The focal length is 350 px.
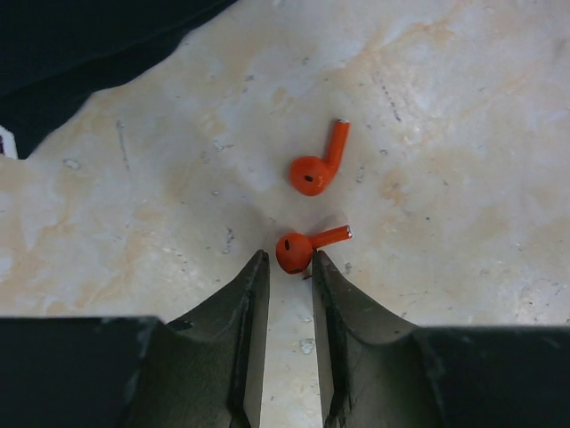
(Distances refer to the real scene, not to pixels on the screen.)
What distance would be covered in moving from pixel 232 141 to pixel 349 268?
0.246 feet

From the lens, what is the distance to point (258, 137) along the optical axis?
13.7 centimetres

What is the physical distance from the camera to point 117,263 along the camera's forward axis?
5.92 inches

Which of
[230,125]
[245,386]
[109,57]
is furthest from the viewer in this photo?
[230,125]

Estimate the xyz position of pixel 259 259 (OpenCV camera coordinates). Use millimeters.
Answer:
(-11, 17, 132)

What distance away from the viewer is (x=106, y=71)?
0.381 feet

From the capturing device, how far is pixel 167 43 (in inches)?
4.66

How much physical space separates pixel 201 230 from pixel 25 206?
0.237 feet

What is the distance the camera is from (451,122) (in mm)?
139

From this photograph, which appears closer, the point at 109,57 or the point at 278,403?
the point at 109,57

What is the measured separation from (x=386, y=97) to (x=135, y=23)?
0.090m

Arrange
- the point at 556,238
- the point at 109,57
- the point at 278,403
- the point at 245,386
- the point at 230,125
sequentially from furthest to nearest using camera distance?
the point at 278,403
the point at 556,238
the point at 230,125
the point at 109,57
the point at 245,386

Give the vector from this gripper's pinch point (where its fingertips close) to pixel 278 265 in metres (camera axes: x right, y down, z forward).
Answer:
(-0.006, 0.003, 0.005)

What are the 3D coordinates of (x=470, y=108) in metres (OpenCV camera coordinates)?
(0.072, -0.042, 0.138)

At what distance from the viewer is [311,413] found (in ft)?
0.590

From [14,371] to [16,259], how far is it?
148 mm

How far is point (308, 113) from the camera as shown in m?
0.136

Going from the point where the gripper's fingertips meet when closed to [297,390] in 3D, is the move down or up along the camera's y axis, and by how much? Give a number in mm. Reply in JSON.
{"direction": "down", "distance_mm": 69}

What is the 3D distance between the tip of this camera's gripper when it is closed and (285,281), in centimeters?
1.3

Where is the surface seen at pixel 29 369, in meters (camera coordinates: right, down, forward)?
(-0.024, 0.014, 0.032)

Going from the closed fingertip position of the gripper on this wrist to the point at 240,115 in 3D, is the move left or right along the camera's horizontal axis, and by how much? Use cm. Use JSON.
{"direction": "left", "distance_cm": 2.0}

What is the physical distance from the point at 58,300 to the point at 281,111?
12.9cm

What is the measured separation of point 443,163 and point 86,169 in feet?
0.476

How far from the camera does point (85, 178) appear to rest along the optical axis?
0.139 m

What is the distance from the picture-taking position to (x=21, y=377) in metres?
0.031

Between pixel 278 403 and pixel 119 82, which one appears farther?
pixel 278 403
